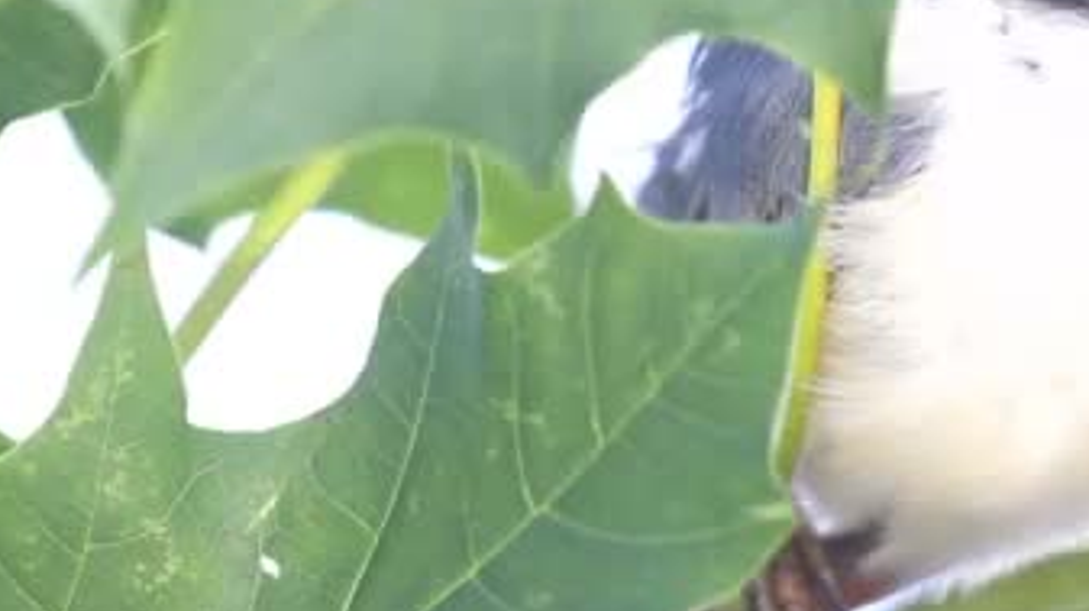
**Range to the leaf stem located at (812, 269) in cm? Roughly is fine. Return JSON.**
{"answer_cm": 33}

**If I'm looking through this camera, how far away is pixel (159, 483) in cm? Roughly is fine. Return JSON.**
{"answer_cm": 33}

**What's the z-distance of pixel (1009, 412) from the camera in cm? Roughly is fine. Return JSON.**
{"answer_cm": 42}

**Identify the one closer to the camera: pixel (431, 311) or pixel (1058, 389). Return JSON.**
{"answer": "pixel (431, 311)"}

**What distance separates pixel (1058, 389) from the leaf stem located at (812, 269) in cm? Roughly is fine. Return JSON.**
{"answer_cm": 9}

